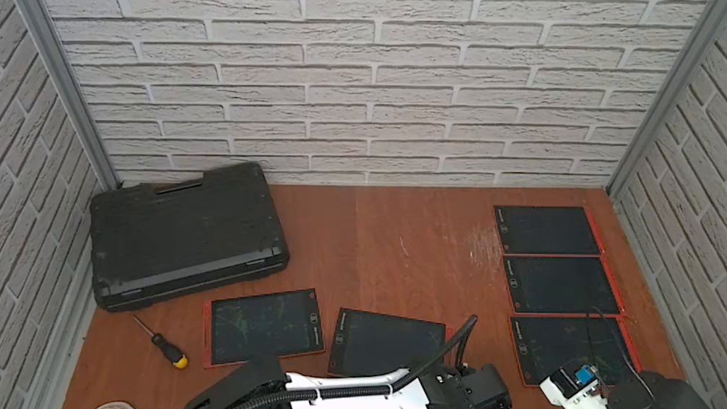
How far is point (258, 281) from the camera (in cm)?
106.3
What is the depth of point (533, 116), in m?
1.118
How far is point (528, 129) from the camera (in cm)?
115.5
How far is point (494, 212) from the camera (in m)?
1.188
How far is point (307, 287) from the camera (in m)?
1.058
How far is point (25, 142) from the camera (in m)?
0.923
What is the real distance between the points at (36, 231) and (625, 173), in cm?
124.0
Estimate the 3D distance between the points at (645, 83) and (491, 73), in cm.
31.3
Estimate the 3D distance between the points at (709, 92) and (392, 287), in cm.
68.2
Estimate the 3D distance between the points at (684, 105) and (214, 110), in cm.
94.8
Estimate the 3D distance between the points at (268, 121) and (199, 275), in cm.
36.9
